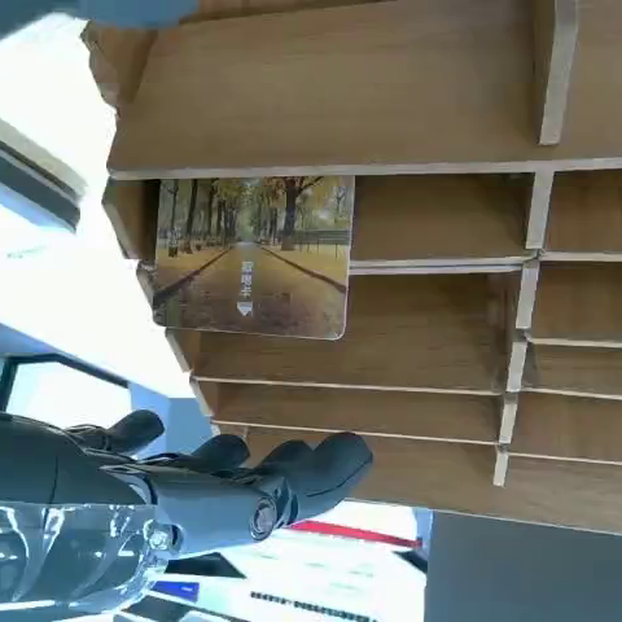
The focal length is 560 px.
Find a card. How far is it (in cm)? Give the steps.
Pixel: (255, 233)
Endpoints: (157, 246), (349, 258)
Size in pixels = √((349 − 157)² + (258 − 246)²) = 192 px
True size ≈ 5.3 cm
Depth = focal length × true size / size in pixels = 560 × 5.3 / 192 = 15.5 cm
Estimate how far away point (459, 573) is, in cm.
28.7
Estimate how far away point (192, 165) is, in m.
0.132
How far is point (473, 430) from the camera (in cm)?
18.8
